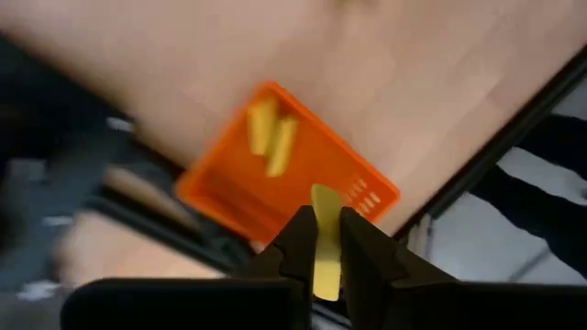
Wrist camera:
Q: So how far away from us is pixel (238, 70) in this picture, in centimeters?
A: 25.4 centimeters
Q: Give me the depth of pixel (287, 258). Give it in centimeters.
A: 6.7 centimeters
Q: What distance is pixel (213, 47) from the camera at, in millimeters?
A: 244 millimeters
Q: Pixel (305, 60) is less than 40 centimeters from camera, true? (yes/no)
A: yes
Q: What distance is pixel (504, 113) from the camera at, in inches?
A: 12.4 inches
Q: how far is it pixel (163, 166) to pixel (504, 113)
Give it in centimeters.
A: 35.1 centimeters
